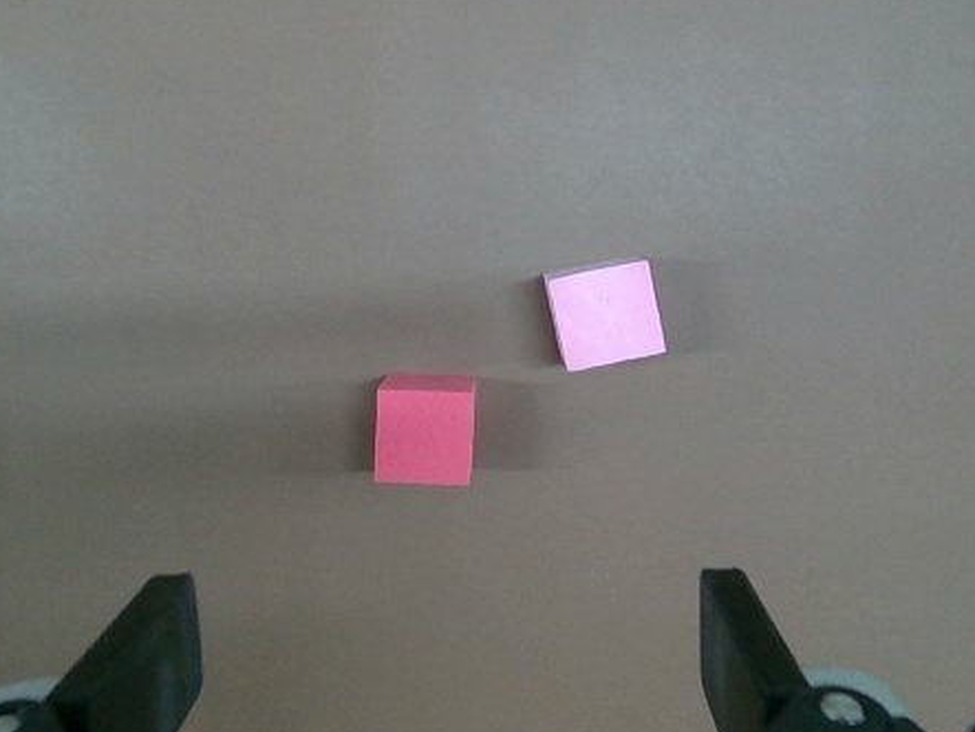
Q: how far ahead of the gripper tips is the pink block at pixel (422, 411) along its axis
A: Looks like 14.2 in.
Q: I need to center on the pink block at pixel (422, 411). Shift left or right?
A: The answer is left.
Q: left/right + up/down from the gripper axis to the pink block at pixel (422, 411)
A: Move the gripper 1.5 in to the left and 2.7 in down.
